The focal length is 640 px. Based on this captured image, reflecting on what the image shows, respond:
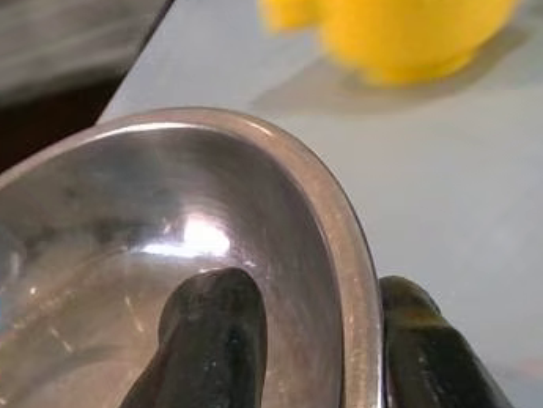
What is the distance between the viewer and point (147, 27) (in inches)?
22.30

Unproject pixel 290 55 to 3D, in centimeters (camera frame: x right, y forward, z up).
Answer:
(1.2, 40.8, 9.1)

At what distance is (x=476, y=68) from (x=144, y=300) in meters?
0.214

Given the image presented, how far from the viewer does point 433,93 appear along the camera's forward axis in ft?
1.001

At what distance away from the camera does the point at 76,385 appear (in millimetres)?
163

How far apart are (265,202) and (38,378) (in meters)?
0.086

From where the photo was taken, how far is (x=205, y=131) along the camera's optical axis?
0.461ft

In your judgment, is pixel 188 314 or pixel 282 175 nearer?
pixel 188 314

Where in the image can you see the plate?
(49,345)

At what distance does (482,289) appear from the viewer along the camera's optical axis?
0.191 metres

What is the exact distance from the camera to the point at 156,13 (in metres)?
0.597

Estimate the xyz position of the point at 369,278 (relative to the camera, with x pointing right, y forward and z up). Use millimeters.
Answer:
(13, 85, -10)

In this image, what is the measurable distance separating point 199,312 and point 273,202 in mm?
54

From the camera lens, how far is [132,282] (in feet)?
0.566

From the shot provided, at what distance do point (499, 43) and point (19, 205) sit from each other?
0.250m

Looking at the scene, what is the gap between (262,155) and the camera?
0.410ft

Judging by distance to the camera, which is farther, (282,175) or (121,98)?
(121,98)

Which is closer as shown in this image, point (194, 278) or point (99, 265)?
point (194, 278)
